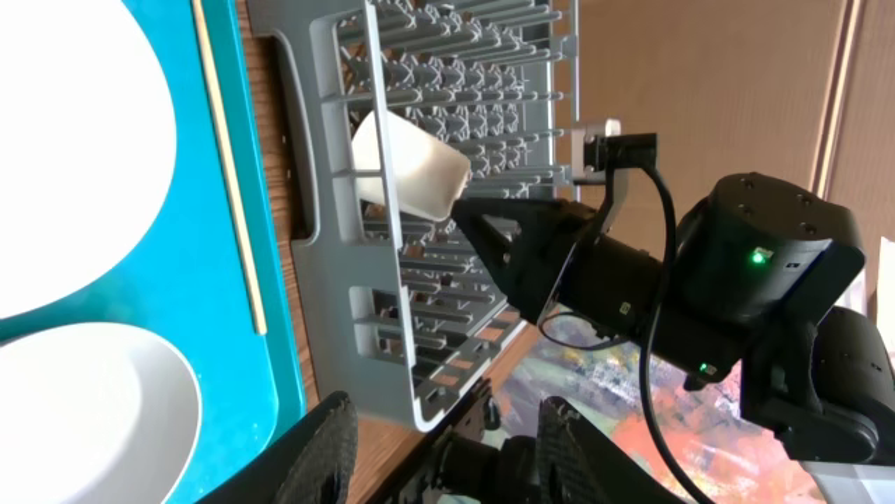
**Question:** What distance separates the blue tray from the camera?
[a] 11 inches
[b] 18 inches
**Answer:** [a] 11 inches

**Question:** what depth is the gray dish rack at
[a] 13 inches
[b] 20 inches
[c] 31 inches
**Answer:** [a] 13 inches

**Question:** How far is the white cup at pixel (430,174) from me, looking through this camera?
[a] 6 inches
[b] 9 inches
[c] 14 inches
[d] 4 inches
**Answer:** [c] 14 inches

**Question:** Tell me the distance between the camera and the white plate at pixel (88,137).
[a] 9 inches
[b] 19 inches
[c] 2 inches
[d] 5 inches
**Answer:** [a] 9 inches

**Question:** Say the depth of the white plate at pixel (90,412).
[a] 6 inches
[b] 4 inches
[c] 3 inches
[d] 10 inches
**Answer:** [d] 10 inches

